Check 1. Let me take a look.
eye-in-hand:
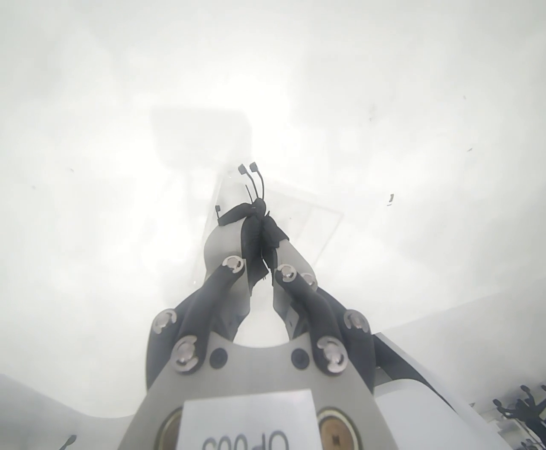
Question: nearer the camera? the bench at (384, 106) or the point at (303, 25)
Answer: The point at (303, 25)

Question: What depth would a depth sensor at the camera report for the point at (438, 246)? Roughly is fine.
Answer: 219 mm

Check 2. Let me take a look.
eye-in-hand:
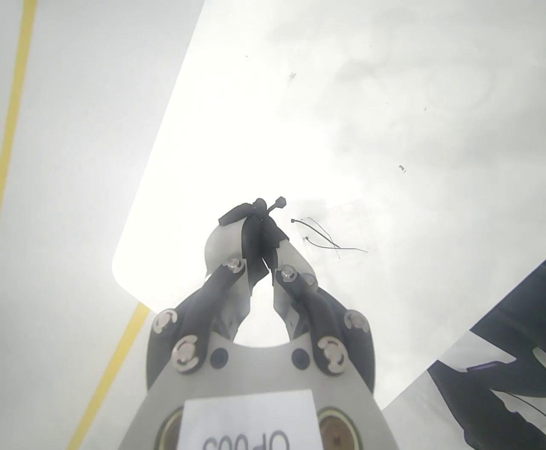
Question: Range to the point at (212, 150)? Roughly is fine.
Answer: 336 mm

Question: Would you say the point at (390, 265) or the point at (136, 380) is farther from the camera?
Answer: The point at (136, 380)

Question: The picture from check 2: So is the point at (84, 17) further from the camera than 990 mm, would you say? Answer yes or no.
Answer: No

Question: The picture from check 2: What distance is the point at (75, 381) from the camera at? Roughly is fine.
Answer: 1598 mm

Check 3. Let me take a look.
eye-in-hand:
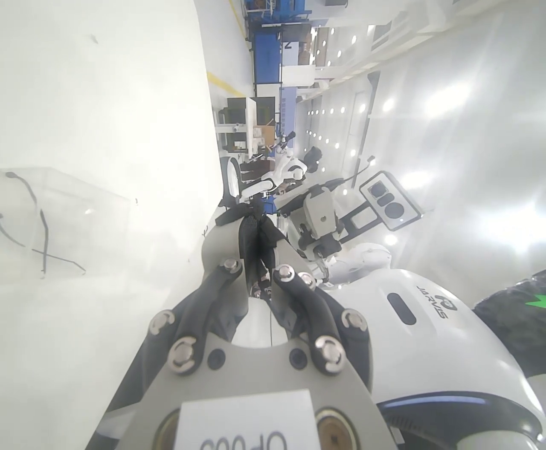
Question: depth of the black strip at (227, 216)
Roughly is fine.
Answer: 127 mm

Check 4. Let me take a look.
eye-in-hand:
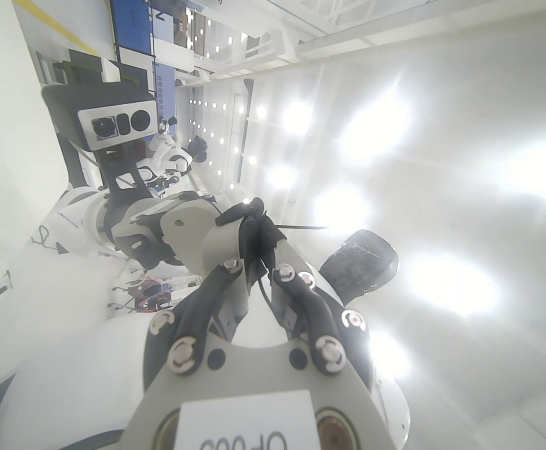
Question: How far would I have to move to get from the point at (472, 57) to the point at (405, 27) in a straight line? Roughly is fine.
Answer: 964 mm

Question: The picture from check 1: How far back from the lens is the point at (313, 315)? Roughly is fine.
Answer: 71 mm

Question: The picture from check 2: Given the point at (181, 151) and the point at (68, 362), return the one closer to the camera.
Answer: The point at (181, 151)

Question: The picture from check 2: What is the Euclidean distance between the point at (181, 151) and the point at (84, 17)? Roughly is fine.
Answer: 481 mm

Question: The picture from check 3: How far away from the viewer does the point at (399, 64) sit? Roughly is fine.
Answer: 4206 mm

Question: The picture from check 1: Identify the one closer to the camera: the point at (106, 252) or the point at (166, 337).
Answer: The point at (166, 337)

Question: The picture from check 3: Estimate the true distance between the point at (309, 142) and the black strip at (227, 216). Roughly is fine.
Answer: 7121 mm

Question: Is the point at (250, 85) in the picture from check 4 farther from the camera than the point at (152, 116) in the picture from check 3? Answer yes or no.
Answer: Yes

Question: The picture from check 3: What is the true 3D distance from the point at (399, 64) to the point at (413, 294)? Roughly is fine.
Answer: 5951 mm

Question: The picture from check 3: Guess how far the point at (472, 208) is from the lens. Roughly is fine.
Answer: 2996 mm

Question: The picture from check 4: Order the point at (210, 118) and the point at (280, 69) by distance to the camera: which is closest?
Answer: The point at (280, 69)

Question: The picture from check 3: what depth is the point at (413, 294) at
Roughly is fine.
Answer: 381 mm

